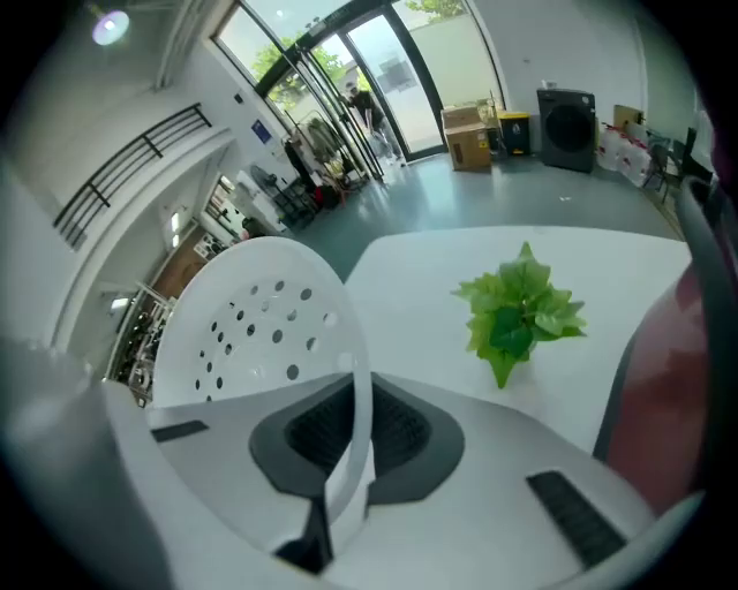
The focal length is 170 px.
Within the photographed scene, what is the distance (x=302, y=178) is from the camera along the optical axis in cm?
289.2

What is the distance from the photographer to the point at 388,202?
2.12 meters

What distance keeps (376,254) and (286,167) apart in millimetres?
3868

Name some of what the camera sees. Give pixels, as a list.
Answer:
- small green plant (520, 310)
- tray (254, 323)

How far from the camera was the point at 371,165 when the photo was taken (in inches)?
110.61

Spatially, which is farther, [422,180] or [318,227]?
[318,227]

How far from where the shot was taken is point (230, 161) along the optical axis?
9.607 feet

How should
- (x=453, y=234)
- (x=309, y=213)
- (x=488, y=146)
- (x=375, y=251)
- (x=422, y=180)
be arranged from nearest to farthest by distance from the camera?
(x=453, y=234) → (x=375, y=251) → (x=488, y=146) → (x=422, y=180) → (x=309, y=213)

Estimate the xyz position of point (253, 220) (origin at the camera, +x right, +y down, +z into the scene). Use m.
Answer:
(-3.042, -1.827, 3.974)

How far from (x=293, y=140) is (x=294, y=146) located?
130 mm

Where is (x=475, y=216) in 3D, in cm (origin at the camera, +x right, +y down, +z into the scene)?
(93.8, -63.3, 129.8)

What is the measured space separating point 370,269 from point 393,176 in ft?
9.50

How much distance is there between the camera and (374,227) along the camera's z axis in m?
1.92

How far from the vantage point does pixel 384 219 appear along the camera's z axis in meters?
1.92

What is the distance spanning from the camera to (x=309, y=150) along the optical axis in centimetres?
238.3

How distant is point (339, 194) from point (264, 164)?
1.91m

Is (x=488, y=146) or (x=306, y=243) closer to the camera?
(x=488, y=146)

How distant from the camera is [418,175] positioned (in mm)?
2200
